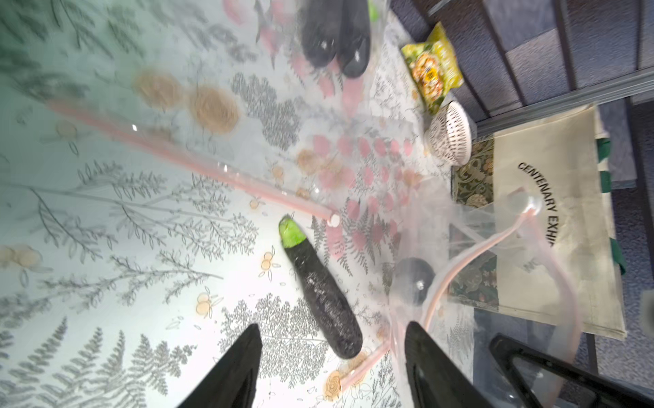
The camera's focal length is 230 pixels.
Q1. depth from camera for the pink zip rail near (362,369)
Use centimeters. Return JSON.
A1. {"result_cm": 30.2}

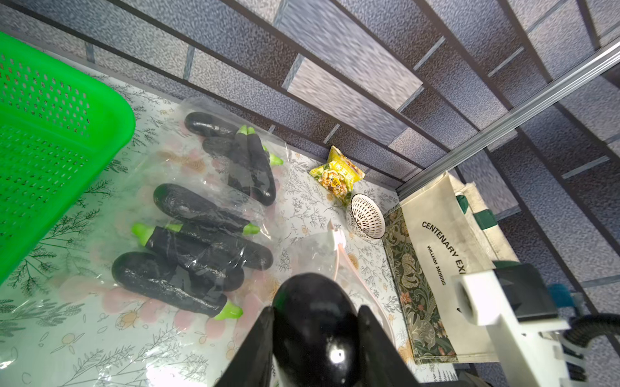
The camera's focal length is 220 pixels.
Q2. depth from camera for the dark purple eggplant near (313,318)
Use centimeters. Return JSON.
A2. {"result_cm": 8.3}

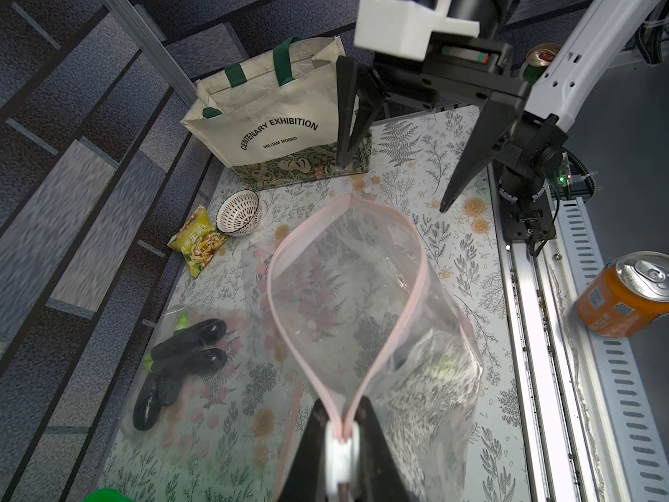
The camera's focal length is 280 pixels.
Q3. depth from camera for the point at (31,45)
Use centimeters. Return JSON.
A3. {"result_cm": 50.8}

